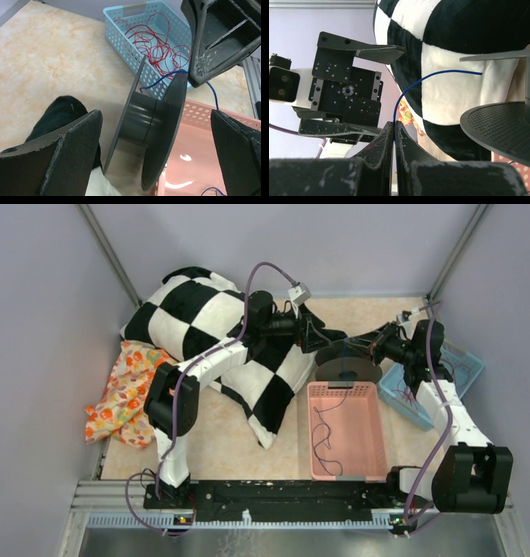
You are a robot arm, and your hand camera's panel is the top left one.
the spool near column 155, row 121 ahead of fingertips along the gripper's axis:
6.4 cm
